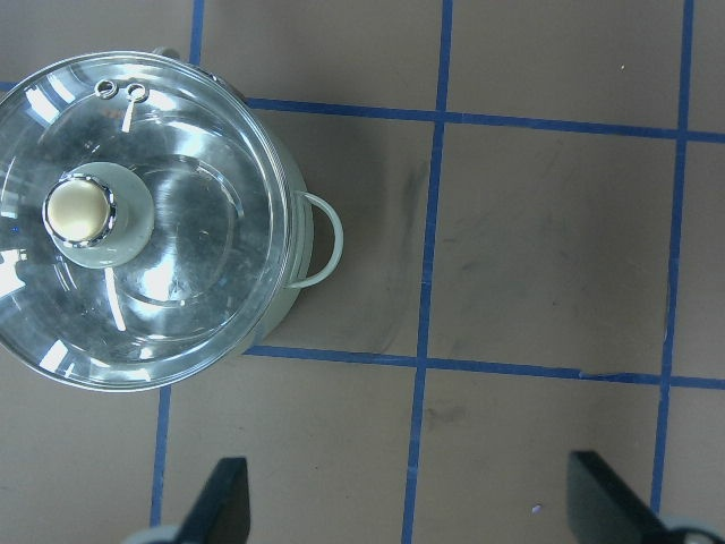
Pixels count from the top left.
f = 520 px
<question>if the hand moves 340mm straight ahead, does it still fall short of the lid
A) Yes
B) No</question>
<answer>B) No</answer>
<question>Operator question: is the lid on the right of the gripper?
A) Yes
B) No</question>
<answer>B) No</answer>
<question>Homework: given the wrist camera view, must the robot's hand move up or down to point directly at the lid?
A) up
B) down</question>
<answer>A) up</answer>
